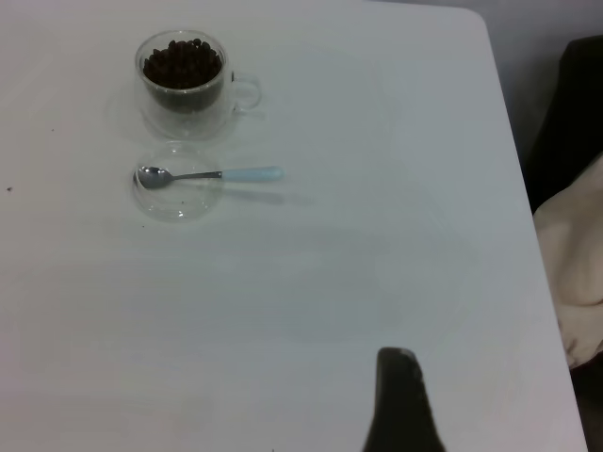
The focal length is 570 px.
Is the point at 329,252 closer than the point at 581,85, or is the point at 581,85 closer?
the point at 329,252

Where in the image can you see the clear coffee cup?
(184, 80)

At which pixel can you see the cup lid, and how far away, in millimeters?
(176,192), 544 millimeters

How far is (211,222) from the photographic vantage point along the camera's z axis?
53.1 centimetres

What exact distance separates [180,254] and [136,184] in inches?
3.47

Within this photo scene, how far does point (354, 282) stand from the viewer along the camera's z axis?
1.685ft

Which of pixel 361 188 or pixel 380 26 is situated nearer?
pixel 361 188

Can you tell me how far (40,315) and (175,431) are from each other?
0.148 meters

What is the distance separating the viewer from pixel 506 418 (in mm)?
465

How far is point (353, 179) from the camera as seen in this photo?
1.876 feet

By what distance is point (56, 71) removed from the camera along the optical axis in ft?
1.985

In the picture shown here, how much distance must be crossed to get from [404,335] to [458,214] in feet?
0.468

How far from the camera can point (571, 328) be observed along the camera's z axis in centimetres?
70.6

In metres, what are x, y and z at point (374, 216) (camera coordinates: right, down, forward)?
(0.075, -0.015, 0.552)

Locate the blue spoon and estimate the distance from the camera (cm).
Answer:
(212,174), 55.7 cm

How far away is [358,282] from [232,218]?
13.1cm

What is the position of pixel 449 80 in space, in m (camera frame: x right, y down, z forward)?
(0.174, -0.171, 0.654)

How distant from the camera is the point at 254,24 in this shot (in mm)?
670

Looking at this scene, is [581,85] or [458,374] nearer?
[458,374]

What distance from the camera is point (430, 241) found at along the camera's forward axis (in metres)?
0.543
